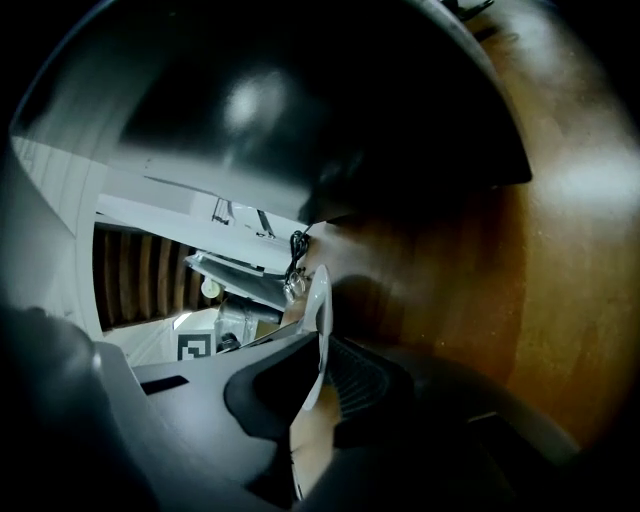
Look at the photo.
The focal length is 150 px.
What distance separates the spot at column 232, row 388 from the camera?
4.2 cm from the camera.
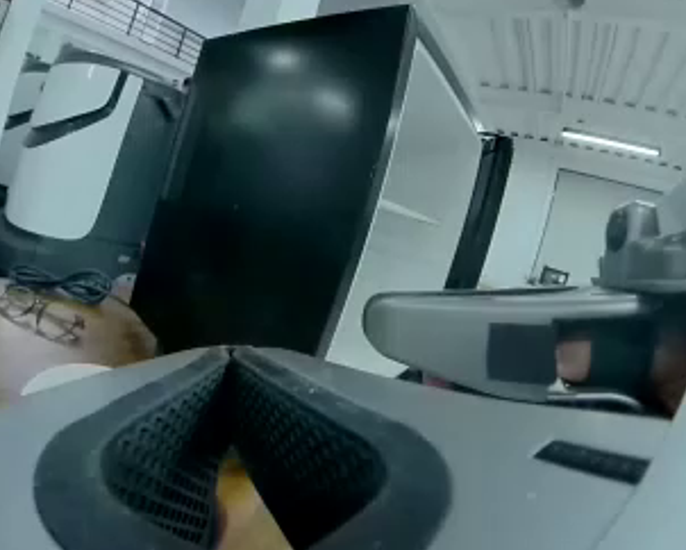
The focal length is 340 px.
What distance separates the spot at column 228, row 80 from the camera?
42.6 cm from the camera.
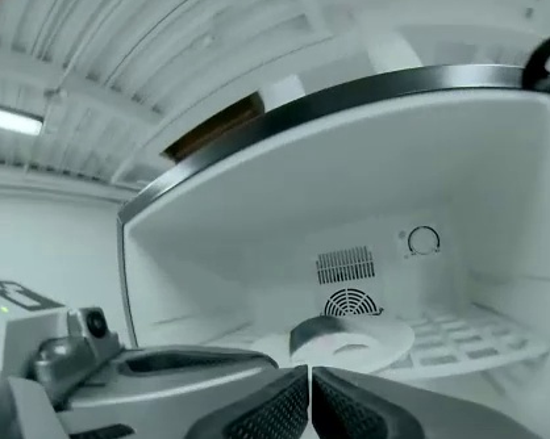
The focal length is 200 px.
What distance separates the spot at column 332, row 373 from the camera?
7.3 cm from the camera.
